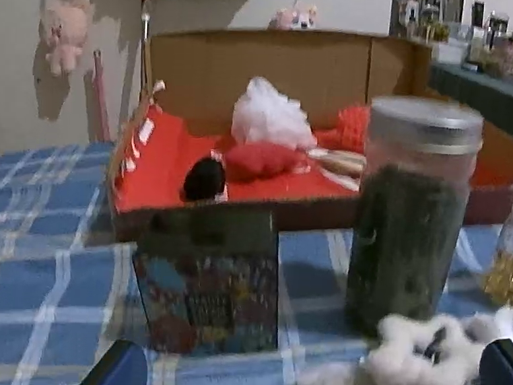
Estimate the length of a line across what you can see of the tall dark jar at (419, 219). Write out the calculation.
True size ~ 5.5 cm
Opposite edges: (356, 211), (462, 225)
Apparent size = sqrt((462 - 356)**2 + (225 - 211)**2) = 107 px
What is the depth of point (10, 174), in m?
0.389
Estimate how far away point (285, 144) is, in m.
0.435
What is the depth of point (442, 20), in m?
1.300
